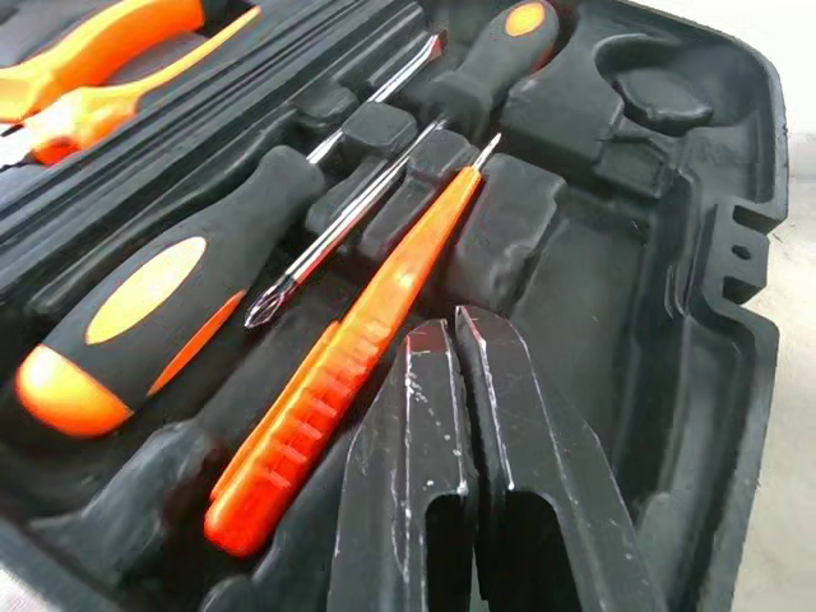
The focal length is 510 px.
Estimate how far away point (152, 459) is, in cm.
8.4
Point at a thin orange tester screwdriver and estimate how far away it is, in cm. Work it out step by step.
Location: (357, 351)
Opposite edges: (326, 339), (374, 370)
Size in pixels = sqrt((374 - 326)**2 + (370 - 339)**2) = 57 px
Physical size ~ 1.2 cm
Depth = focal length * physical size / size in pixels = 510 * 1.2 / 57 = 10.7 cm
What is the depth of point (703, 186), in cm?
13.9
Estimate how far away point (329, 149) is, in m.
0.142
